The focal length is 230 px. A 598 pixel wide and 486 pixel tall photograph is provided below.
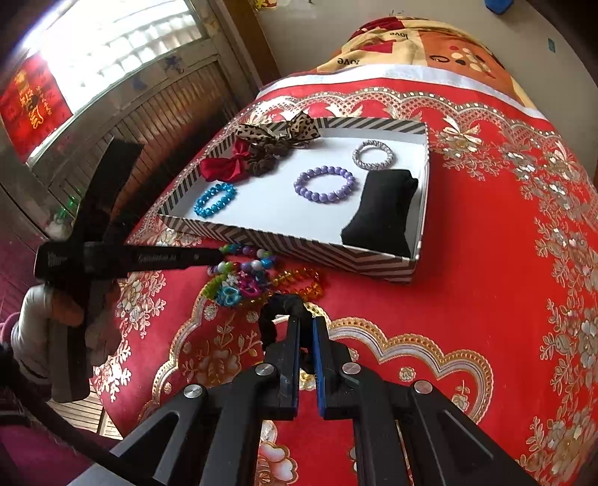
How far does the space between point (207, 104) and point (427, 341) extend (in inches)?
30.78

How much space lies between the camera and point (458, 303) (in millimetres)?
148

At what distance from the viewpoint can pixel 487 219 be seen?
0.573ft

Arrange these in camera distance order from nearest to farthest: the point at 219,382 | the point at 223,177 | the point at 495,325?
the point at 495,325 → the point at 219,382 → the point at 223,177

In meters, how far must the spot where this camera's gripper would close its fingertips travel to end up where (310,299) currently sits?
0.06

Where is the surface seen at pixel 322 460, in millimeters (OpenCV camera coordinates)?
(15, 135, 117)

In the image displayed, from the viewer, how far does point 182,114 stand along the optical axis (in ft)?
1.60

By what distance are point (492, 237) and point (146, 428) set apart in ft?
0.89

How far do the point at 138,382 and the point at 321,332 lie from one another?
9.26 inches

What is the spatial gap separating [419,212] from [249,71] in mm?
823

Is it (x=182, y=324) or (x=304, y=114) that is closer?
(x=182, y=324)

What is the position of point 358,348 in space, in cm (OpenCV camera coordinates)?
(4.2, 6.1, 15.6)

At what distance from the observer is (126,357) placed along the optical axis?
0.21m

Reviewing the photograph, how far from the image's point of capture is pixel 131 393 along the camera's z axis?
182mm

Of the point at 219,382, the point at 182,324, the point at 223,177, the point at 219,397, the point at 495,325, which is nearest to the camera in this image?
the point at 219,397

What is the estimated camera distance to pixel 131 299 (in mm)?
263

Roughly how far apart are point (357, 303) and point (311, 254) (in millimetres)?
54

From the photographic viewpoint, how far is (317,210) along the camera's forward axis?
23.8 centimetres

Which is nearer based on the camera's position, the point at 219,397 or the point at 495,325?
the point at 219,397

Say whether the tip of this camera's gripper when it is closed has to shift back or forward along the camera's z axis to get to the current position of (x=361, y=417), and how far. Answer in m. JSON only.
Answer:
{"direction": "back", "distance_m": 0.073}

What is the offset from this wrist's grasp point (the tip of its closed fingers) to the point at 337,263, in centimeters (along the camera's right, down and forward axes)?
(2.8, -3.8, 5.3)

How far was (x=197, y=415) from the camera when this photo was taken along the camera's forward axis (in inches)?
2.16

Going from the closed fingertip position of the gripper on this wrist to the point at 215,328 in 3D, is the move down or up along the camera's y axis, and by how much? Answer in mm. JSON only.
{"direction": "down", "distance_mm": 22}

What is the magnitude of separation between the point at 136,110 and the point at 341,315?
2.099 feet

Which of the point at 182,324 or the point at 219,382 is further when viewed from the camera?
the point at 182,324

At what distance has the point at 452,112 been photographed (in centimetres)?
26.7

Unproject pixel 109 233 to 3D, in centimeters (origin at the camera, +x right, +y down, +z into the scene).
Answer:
(-46.6, -7.8, 41.5)
